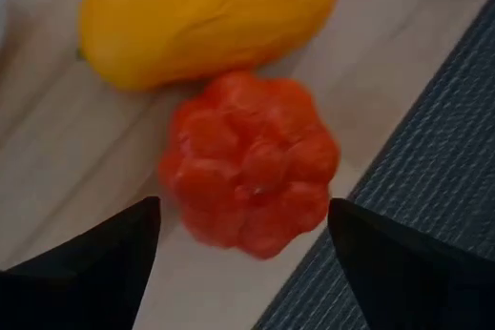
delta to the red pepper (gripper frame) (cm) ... 0.1 left, 1.7 up, 0.3 forward
